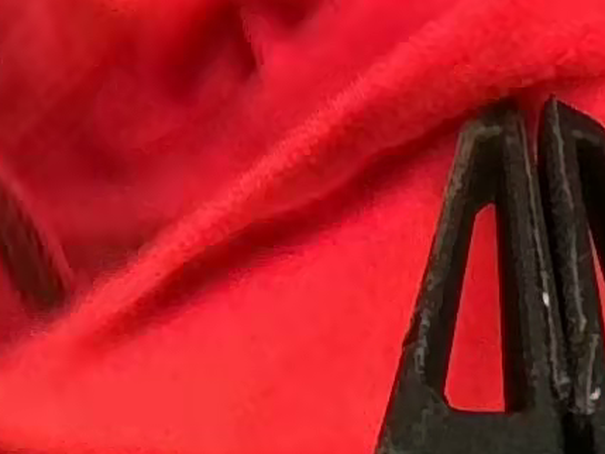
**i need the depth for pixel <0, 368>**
Somewhere near 148 millimeters.

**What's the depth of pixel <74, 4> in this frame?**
152 millimeters.

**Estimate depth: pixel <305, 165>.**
Approximately 130 millimeters.

